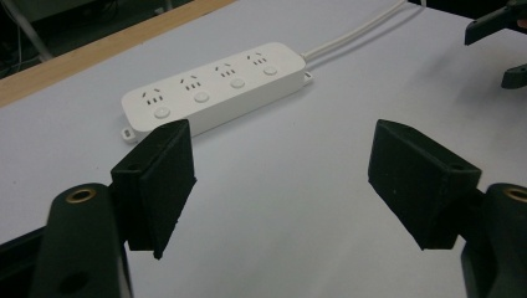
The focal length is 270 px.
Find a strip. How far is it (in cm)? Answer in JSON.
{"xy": [214, 92], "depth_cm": 28.2}
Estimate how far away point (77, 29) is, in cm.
178.7
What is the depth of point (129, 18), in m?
1.89
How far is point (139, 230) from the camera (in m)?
0.08
